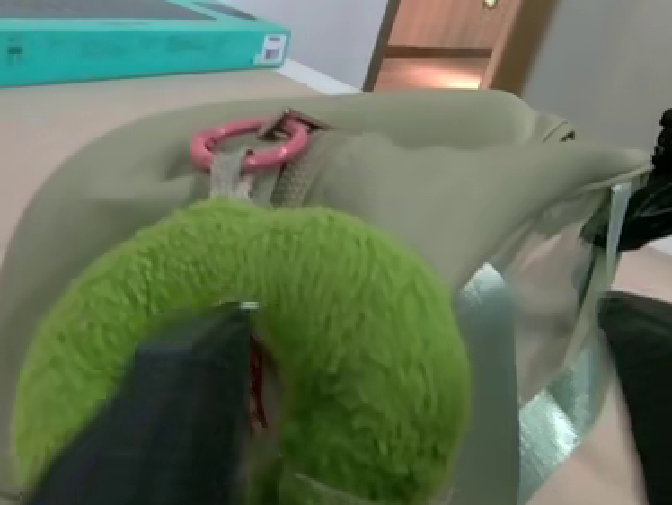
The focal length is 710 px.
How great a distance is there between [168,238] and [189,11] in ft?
2.423

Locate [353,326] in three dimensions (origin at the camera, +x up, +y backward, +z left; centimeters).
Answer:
(-1.1, -10.1, -0.3)

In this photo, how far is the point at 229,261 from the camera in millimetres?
107

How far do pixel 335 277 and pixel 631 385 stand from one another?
0.043m

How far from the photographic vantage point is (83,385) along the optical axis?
0.344ft

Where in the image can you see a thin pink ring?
(247, 139)

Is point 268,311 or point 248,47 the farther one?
point 248,47

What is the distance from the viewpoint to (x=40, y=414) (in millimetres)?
105

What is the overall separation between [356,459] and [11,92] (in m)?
0.563

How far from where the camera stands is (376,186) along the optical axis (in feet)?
0.504

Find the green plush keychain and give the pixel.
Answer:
(362, 329)

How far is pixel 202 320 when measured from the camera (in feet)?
0.309

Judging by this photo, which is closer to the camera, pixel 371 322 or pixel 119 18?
pixel 371 322

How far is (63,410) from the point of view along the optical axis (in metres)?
0.104

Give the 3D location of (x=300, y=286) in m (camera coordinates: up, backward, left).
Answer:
(-0.005, -0.103, 0.005)

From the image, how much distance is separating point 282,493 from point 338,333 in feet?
0.078

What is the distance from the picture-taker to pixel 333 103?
20.9cm

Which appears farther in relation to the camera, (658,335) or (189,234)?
(189,234)

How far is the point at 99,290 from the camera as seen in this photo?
0.358 feet
